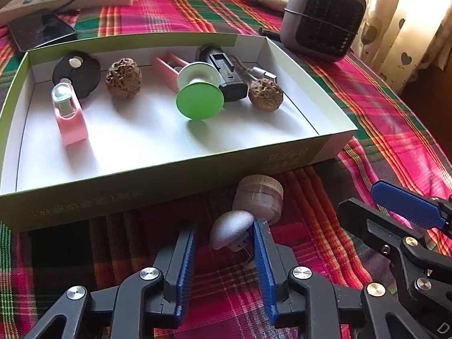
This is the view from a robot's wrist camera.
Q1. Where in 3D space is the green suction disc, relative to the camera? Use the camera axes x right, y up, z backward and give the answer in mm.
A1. (-16, 44, -167)

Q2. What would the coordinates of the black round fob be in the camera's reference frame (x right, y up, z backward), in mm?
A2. (-113, 75, -154)

